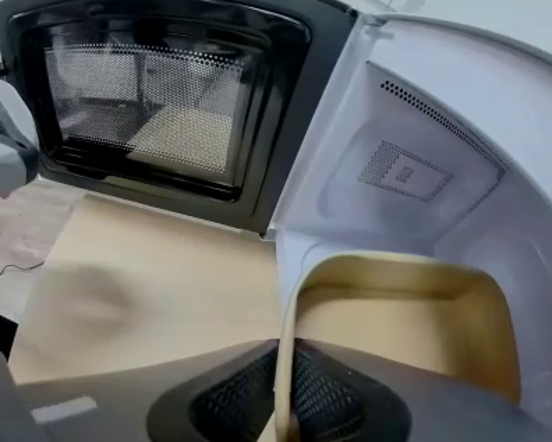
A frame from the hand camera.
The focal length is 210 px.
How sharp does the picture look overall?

A bit soft, but clear enough

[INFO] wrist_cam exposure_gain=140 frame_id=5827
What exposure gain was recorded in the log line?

140

I need to know: is the spot at [246, 271] over 55 centimeters from the camera?

No

What is the distance between the camera and the open door at [158, 94]? I need it in centimeters. Round it.

Maybe 16 centimeters.

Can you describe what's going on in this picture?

A gripper with black, textured fingers is holding a yellowish, rounded rectangular container by its edge in front of an open microwave. The microwave has a pale interior and a dark-framed door with a perforated window, and a light tan surface lies below it.

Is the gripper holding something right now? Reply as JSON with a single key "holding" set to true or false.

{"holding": true}

I need to know which is nearer the camera, the spot at [374, 80] or the spot at [275, 106].

The spot at [374, 80] is closer to the camera.

